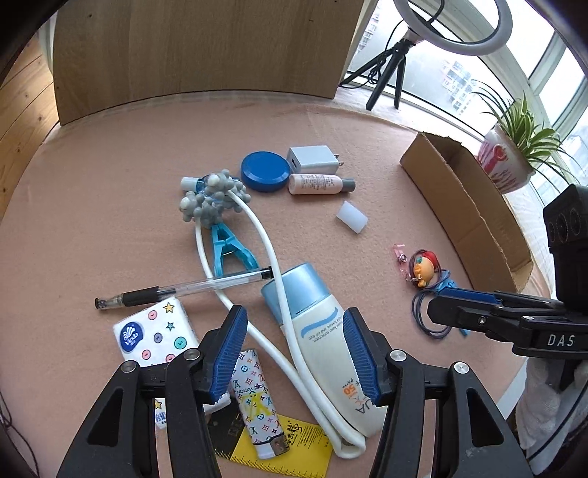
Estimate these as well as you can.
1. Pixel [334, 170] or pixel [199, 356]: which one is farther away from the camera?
Pixel [334, 170].
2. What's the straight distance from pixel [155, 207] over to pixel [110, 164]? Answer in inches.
4.2 inches.
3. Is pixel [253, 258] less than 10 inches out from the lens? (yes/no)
Yes.
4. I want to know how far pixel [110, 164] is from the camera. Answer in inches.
7.2 inches.
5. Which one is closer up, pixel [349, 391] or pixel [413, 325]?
Pixel [349, 391].
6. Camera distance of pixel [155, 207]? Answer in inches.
6.9 inches.
